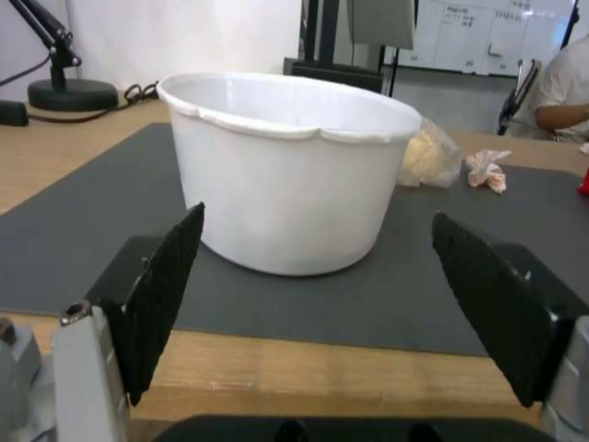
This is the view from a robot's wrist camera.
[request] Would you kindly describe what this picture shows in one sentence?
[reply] An open gripper with black fingers faces a large white tub on a dark grey mat on a wooden table, with a clear plastic bag and a crumpled piece of paper or tissue behind it and part of a person in the background.
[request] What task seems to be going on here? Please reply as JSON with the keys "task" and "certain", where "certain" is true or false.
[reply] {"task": "a gripper is facing a white container on a table, possibly to pick it up or place something in it", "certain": false}
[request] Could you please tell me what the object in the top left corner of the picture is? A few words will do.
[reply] A black desk lamp
[request] Along the viewing direction, how far away is the surface at (x=518, y=224)? Tell me briefly.
[reply] Somewhere near 35 cm.
[request] how far behind the surface at (x=272, y=88), depth-wise, is the surface at (x=56, y=97)? Tell me briefly.
[reply] Roughly 17 cm farther from the camera.
[request] Can you tell how far the point @ (x=486, y=170) is from the camera? Tell me briefly.
[reply] Close to 44 cm.
[request] Okay, how far behind the white bowl @ (x=289, y=166) does the surface at (x=562, y=107) sit? Tell me briefly.
[reply] by 146 cm
